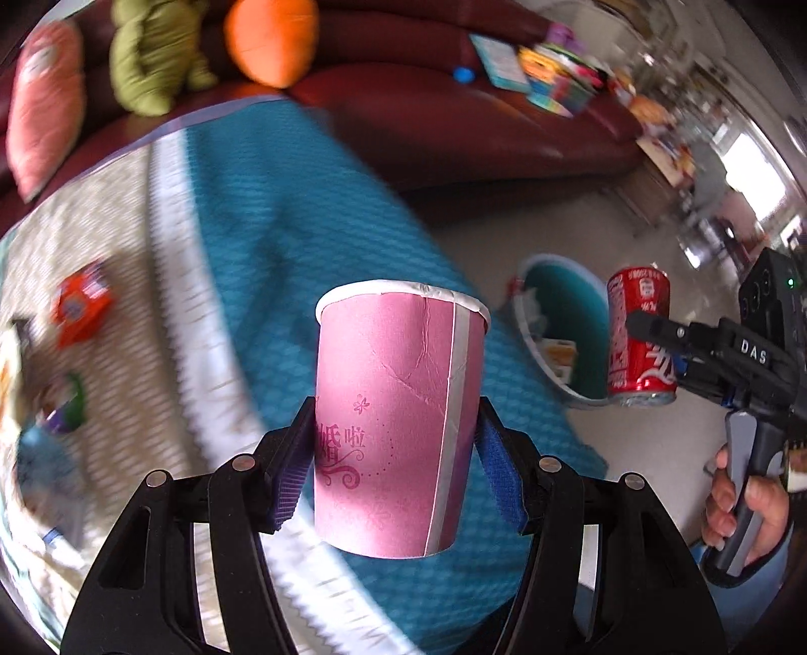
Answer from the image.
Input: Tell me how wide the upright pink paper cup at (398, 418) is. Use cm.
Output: 5.3 centimeters
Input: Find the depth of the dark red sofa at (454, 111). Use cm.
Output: 59.7 centimeters
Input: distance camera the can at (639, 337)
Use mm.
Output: 142 millimeters
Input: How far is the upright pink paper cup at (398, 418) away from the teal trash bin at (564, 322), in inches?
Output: 19.5 inches
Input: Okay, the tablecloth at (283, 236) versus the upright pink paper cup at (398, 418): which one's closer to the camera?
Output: the upright pink paper cup
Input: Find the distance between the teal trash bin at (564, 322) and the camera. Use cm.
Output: 48.4 centimeters
